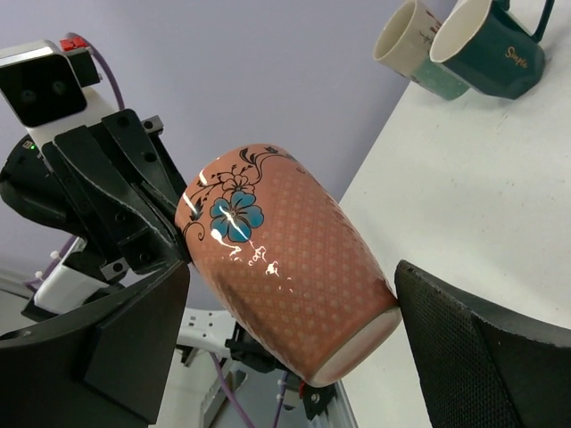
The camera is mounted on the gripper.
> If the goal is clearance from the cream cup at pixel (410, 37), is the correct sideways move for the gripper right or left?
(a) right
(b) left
b
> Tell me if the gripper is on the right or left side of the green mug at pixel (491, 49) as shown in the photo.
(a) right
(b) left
b
